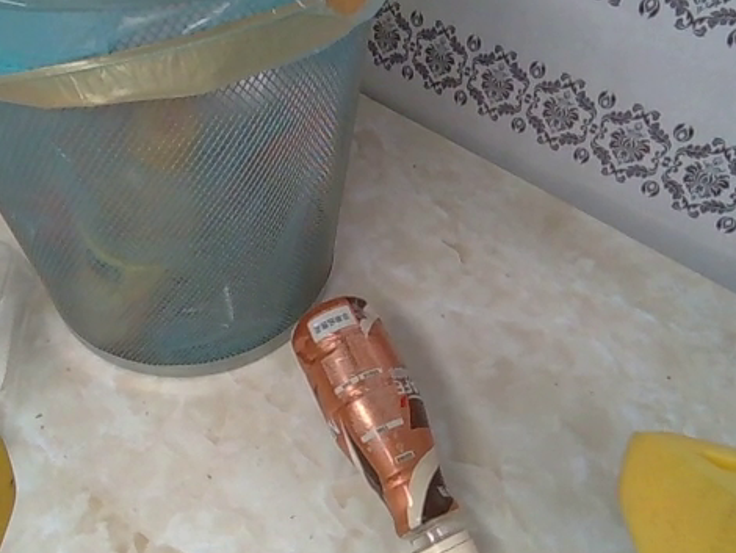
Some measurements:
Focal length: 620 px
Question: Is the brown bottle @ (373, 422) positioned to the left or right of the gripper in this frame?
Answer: Right

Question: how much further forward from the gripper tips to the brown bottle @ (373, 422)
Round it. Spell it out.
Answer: Nineteen centimetres

